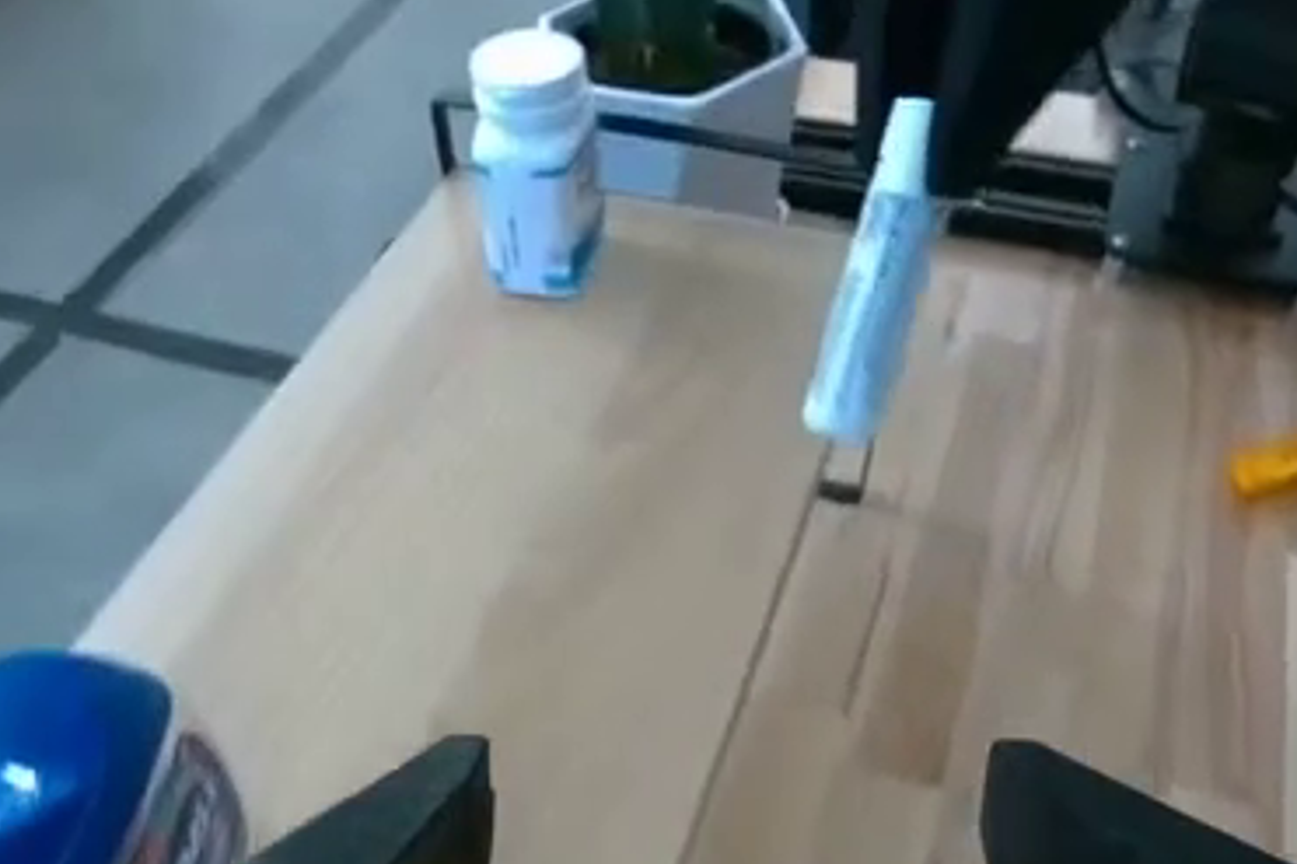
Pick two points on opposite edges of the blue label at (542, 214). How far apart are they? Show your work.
True span: about 4.8 cm
Edge pixels: (537, 168), (551, 296)
Span in the image = sqrt((551 - 537)^2 + (296 - 168)^2) = 129 px
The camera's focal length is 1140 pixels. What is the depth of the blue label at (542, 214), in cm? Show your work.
Depth = focal length * true span / span in the image = 1140 * 4.8 / 129 = 42.4 cm
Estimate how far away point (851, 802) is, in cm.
46.4
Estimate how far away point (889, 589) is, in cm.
53.2
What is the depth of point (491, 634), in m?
0.34
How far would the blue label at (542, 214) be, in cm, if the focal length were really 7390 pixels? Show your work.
Depth = focal length * true span / span in the image = 7390 * 4.8 / 129 = 275.0 cm
